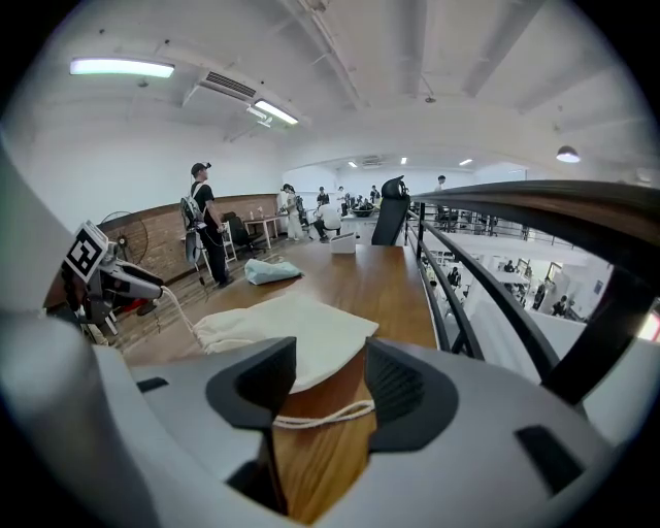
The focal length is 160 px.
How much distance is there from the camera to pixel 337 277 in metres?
0.505

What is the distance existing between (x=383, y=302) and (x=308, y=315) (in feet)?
0.595

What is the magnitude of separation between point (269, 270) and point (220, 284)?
226.9cm

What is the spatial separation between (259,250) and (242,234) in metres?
0.586

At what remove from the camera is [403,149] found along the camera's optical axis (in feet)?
10.293

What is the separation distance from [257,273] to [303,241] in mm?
3682

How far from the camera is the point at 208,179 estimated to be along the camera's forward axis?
264.3 cm

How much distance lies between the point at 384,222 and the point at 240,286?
45.51 inches

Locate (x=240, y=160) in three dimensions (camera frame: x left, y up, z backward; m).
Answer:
(2.212, 2.540, -3.204)

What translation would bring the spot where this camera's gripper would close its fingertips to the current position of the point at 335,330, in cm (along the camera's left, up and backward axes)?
(-2.0, -7.6, -16.8)

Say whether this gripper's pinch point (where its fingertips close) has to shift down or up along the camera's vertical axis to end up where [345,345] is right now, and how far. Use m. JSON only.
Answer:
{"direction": "down", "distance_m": 0.089}

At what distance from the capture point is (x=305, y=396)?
17.8cm

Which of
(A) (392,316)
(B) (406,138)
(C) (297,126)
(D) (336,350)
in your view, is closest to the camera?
(D) (336,350)

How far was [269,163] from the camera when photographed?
4039 mm

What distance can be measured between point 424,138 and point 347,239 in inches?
166.31

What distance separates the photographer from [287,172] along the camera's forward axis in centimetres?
456.2

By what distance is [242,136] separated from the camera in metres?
3.047

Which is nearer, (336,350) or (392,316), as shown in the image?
(336,350)

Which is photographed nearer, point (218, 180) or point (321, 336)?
point (321, 336)

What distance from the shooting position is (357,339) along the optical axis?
0.824 ft

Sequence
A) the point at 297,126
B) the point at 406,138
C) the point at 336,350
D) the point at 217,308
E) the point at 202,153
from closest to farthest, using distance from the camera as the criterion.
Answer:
1. the point at 336,350
2. the point at 217,308
3. the point at 202,153
4. the point at 406,138
5. the point at 297,126

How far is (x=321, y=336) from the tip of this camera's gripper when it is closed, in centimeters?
17.5

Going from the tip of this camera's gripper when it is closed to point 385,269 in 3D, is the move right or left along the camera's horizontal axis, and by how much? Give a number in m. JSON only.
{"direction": "right", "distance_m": 0.205}

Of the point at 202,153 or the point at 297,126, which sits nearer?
the point at 202,153

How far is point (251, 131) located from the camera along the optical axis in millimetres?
3095

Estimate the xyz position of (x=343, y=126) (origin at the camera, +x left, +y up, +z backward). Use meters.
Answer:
(-0.403, 3.585, -3.358)

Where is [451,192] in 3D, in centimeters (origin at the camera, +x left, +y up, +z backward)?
(-46.2, 26.0, -47.0)
